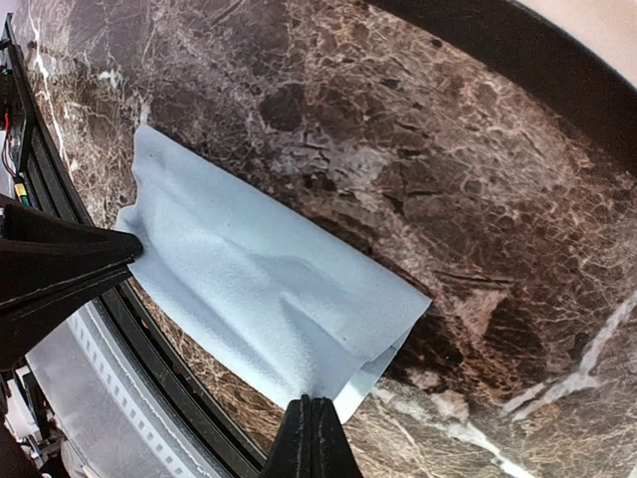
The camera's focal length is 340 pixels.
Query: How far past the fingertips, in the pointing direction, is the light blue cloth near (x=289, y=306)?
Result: It's 2.6 centimeters.
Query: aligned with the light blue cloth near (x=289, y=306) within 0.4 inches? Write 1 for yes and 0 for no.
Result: 0
